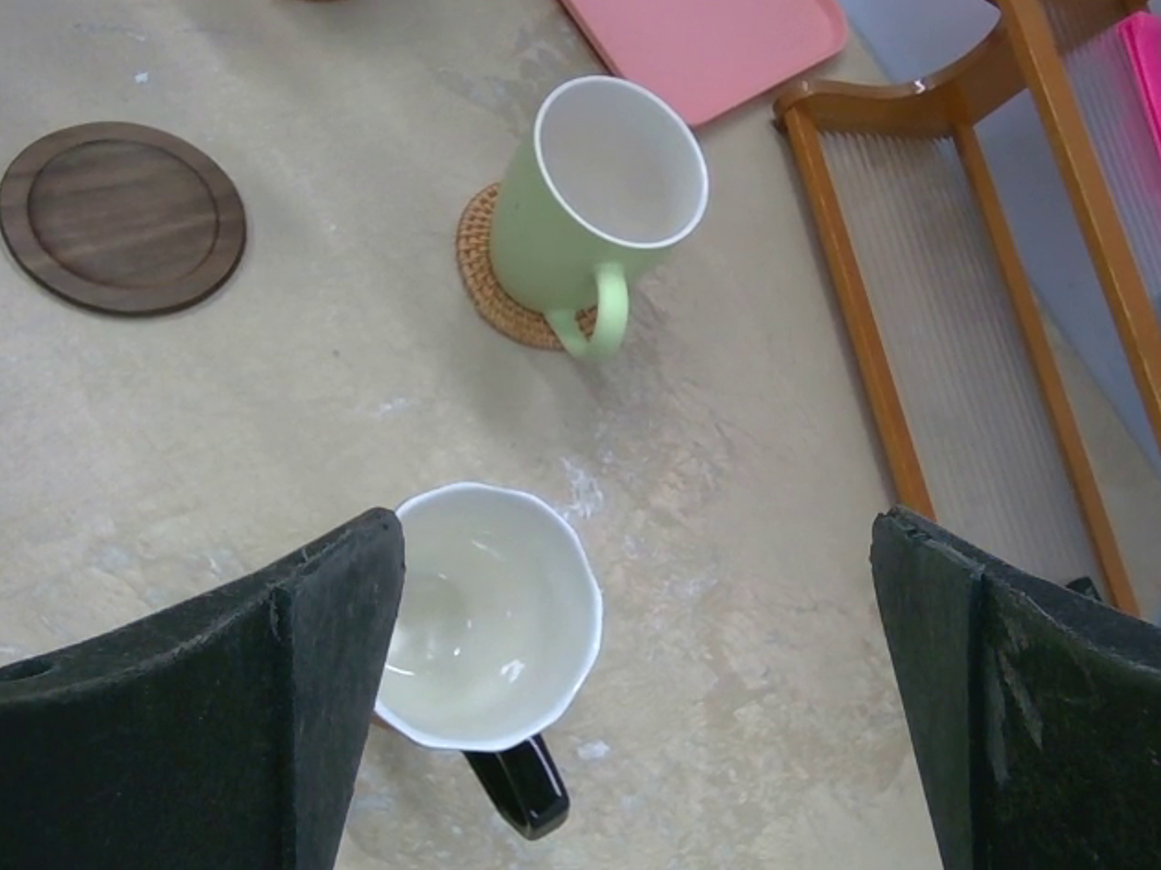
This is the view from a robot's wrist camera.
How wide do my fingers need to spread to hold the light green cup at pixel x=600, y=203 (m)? 0.075 metres
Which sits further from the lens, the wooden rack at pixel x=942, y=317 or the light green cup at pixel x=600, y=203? The wooden rack
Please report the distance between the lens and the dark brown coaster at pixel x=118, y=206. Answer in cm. 33.9 centimetres
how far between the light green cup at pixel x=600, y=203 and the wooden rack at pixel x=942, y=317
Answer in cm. 29.1 centimetres
